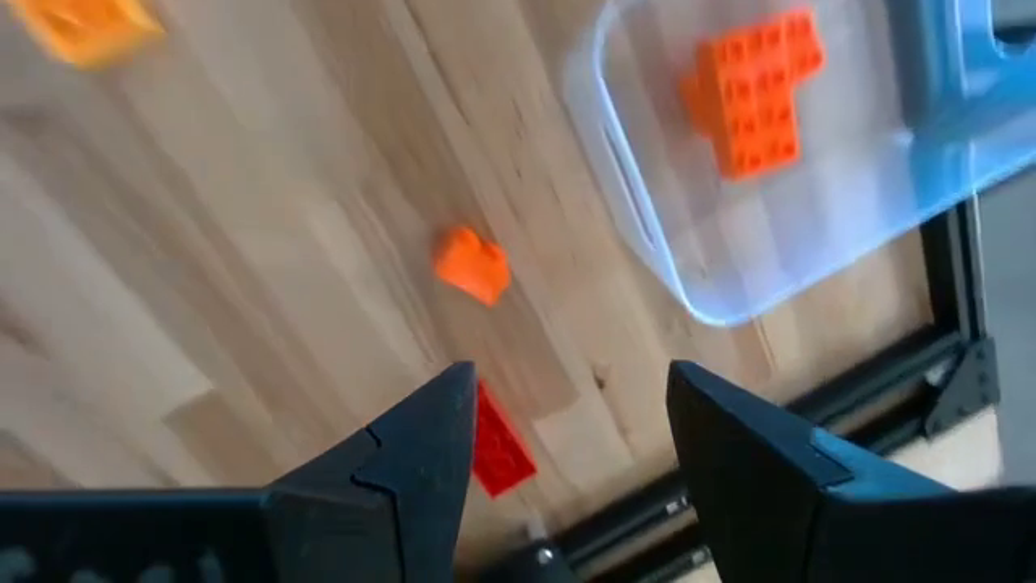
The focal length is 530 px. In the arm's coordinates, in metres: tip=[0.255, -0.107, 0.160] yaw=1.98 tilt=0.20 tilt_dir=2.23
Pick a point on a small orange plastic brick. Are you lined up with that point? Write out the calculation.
Small orange plastic brick: pixel (88, 31)
Going straight down, the gripper lands at: (483, 228)
Error right in the image ≈ -0.148 m
Error up in the image ≈ 0.084 m
Image right, in the arm's axes = (cos(yaw), sin(yaw)) = (cos(1.98), sin(1.98)) = (-0.398, 0.917)
Image up, in the arm's axes = (-sin(yaw), cos(yaw)) = (-0.917, -0.398)
Move = error right × image right + error up × image up = -0.148 × (-0.398, 0.917) + 0.084 × (-0.917, -0.398) = (-0.018, -0.169) m
Goal = tip + move = (0.255, -0.107) + (-0.018, -0.169) = (0.237, -0.276) m
Length of the move = √((-0.018)² + (-0.169)²) = 0.170 m
Lined up (within 0.02 m)? 0.170 ≥ 0.02, so no
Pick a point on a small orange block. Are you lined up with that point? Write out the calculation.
Small orange block: pixel (473, 269)
Going straight down, the gripper lands at: (483, 228)
Error right in the image ≈ -0.008 m
Error up in the image ≈ -0.014 m
Image right, in the arm's axes = (cos(yaw), sin(yaw)) = (cos(1.98), sin(1.98)) = (-0.398, 0.917)
Image up, in the arm's axes = (-sin(yaw), cos(yaw)) = (-0.917, -0.398)
Move = error right × image right + error up × image up = -0.008 × (-0.398, 0.917) + (-0.014) × (-0.917, -0.398) = (0.016, -0.002) m
Goal = tip + move = (0.255, -0.107) + (0.016, -0.002) = (0.271, -0.109) m
Length of the move = √(0.016² + (-0.002)²) = 0.016 m
Lined up (within 0.02 m)? 0.016 < 0.02, so yes
